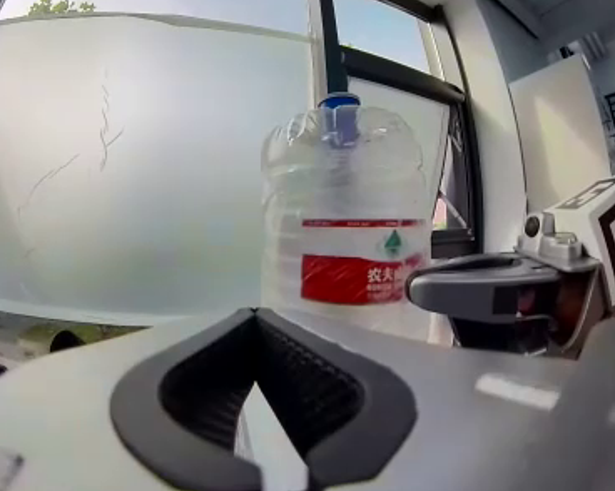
pixel of the jug:
(346, 224)
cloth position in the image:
No cloth in view
